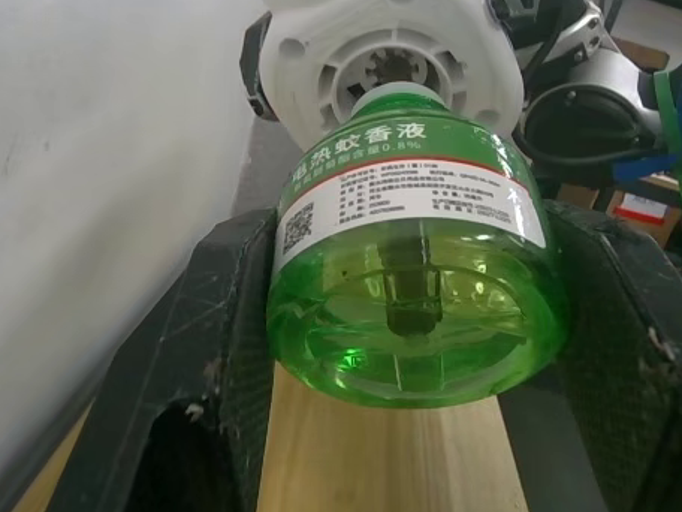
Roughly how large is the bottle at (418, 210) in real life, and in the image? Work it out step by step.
Actual size ≈ 5.1 cm
Edges: (418, 86), (418, 406)
Apparent size = 406 - 86 = 320 px
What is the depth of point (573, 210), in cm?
8.2
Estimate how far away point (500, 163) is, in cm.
8.1
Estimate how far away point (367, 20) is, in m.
0.118
